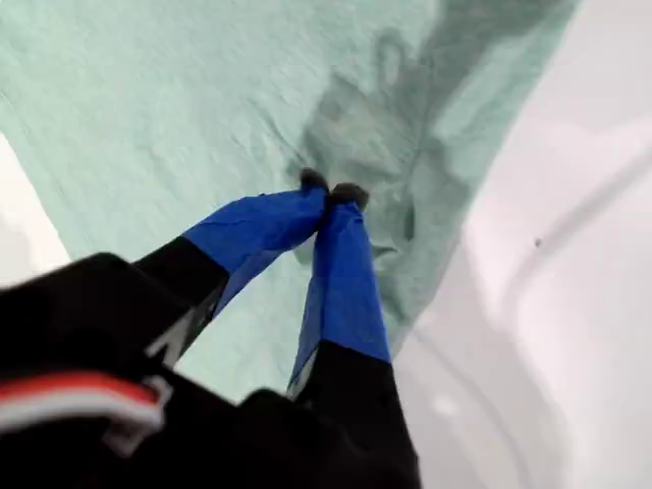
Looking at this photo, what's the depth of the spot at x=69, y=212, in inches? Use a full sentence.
The z-distance from the camera to the spot at x=69, y=212 is 15.1 inches.
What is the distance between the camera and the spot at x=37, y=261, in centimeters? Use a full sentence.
The distance from the camera to the spot at x=37, y=261 is 42.3 centimeters.
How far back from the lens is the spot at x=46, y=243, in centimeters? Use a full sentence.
Measured from the camera, the spot at x=46, y=243 is 41.1 centimeters away.
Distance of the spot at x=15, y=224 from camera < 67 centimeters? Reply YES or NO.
YES.
